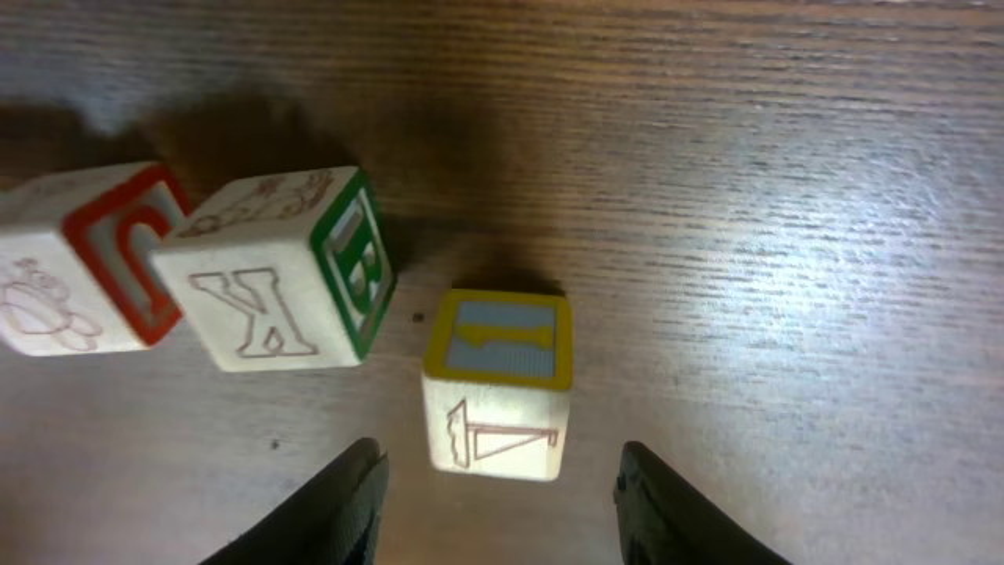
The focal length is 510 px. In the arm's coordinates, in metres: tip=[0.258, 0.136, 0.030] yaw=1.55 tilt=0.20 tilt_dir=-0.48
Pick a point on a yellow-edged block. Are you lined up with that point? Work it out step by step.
Yellow-edged block: pixel (496, 371)
Going straight down, the gripper lands at: (501, 420)
Offset right in the picture: about -0.001 m
Offset up in the picture: about 0.010 m
Picture right, in the arm's axes = (cos(yaw), sin(yaw)) = (cos(1.55), sin(1.55)) = (0.021, 1.000)
Picture up, in the arm's axes = (-sin(yaw), cos(yaw)) = (-1.000, 0.021)
Move = offset right * picture right + offset up * picture up = -0.001 * (0.021, 1.000) + 0.010 * (-1.000, 0.021) = (-0.010, -0.001) m
Goal = tip + move = (0.258, 0.136) + (-0.010, -0.001) = (0.248, 0.135) m
Length of the move = sqrt((-0.010)^2 + (-0.001)^2) = 0.010 m
Lined up (within 0.02 m)? 0.010 < 0.02, so yes
